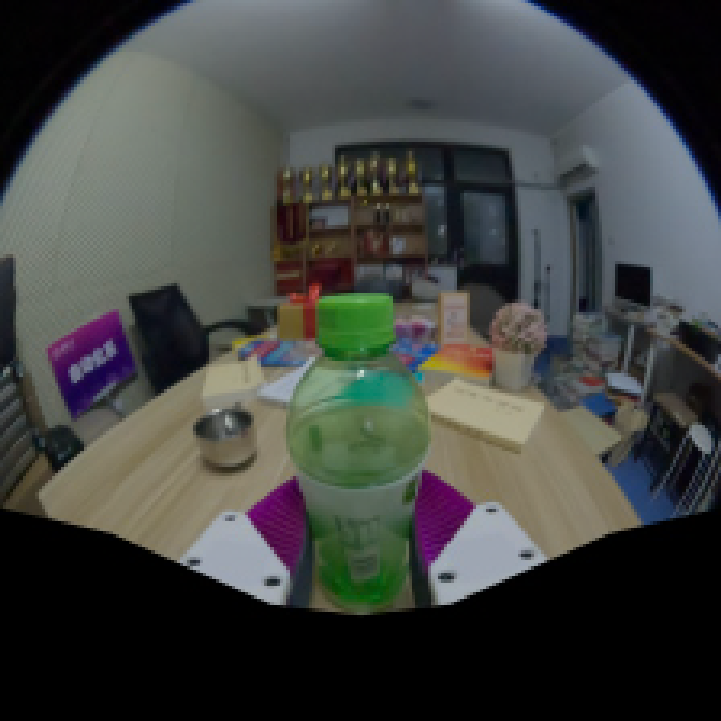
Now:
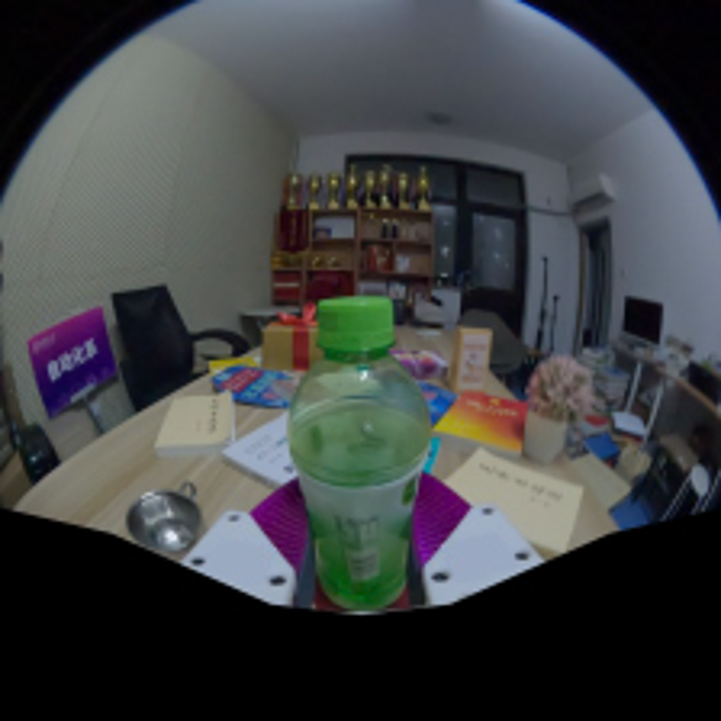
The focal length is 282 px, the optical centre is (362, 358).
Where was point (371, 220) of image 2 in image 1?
[364, 206]
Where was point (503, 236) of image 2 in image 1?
[497, 213]
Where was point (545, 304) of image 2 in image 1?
[539, 275]
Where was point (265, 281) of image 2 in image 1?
[268, 273]
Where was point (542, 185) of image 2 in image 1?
[527, 160]
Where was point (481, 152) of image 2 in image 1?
[465, 134]
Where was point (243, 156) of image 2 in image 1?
[235, 157]
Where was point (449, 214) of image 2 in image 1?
[438, 194]
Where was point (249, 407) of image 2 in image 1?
[273, 367]
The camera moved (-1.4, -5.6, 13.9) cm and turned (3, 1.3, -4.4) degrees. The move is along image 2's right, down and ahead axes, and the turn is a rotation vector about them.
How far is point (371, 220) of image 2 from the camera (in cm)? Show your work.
Same point in image 1: (364, 206)
Lens distortion: too large to triangulate
Depth ≈ 288.1 cm
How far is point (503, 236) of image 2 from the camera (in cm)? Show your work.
Same point in image 1: (497, 213)
Lens distortion: too large to triangulate
Depth ≈ 289.6 cm
